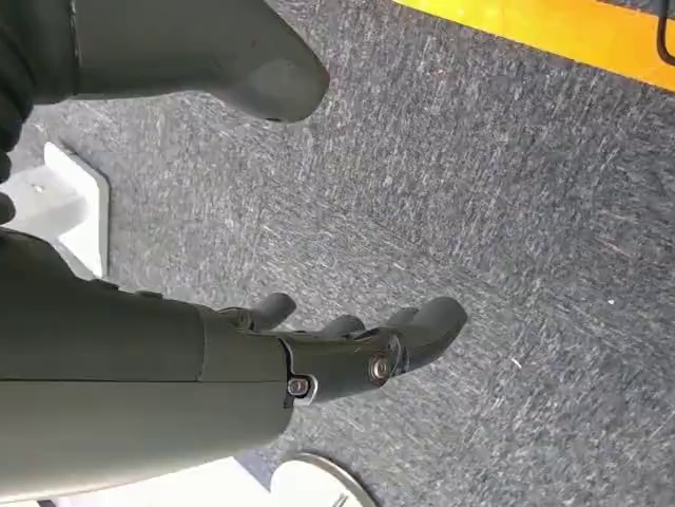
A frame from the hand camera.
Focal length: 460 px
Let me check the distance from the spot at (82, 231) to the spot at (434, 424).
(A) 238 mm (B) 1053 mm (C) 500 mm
B

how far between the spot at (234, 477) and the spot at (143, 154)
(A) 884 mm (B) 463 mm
A

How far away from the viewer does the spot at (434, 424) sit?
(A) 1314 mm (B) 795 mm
B

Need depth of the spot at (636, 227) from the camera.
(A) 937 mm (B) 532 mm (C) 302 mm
B

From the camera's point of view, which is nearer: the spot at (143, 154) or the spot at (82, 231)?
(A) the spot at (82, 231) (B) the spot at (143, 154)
B

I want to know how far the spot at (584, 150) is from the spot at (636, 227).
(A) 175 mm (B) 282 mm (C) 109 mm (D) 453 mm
C

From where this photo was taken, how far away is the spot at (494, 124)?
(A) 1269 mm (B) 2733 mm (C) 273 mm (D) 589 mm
D

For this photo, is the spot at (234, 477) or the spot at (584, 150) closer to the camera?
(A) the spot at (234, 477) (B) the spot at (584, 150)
B

